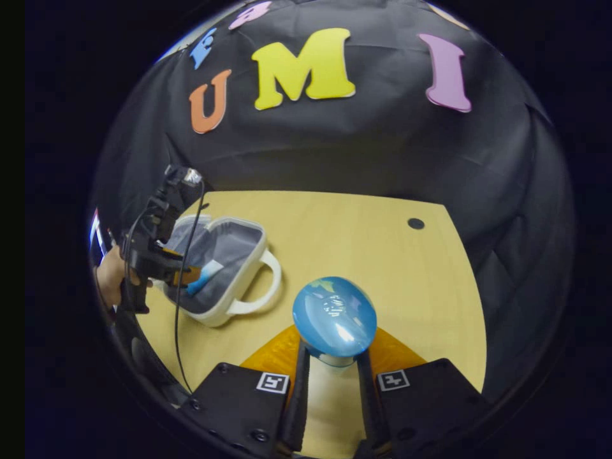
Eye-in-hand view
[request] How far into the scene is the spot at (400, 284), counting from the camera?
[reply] Roughly 40.1 cm.
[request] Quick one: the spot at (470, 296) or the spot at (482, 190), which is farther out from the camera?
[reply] The spot at (482, 190), it's more distant.
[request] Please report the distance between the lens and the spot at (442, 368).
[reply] The depth is 5.6 cm.
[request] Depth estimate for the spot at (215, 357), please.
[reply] Depth: 31.4 cm.
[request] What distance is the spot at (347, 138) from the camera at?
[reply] I'd say 61.5 cm.
